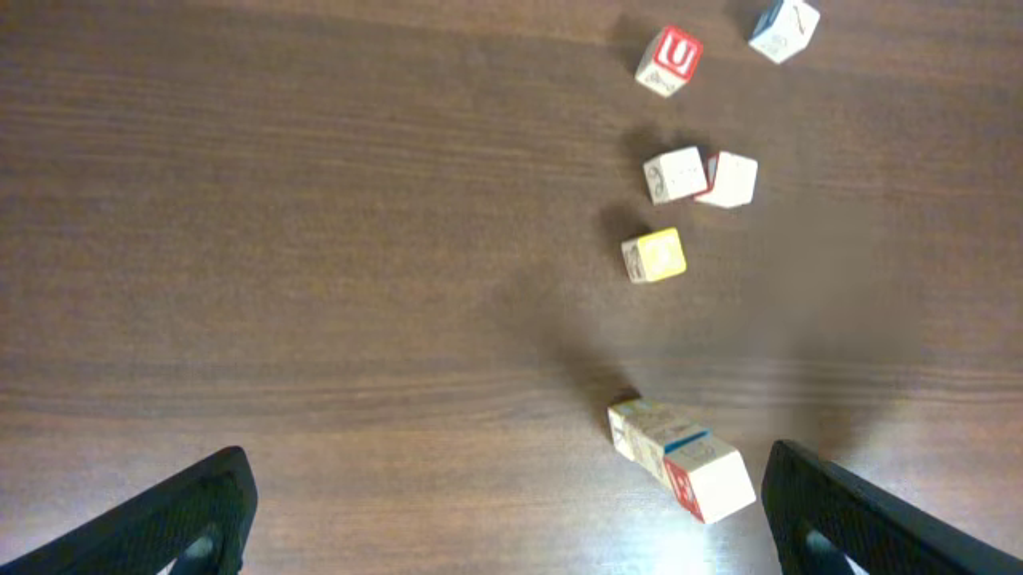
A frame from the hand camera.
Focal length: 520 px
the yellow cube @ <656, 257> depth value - 35.7 cm
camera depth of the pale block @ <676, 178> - 36.2 cm
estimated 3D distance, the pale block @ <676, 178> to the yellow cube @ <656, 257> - 5.9 cm
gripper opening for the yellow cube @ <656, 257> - 3.8 cm
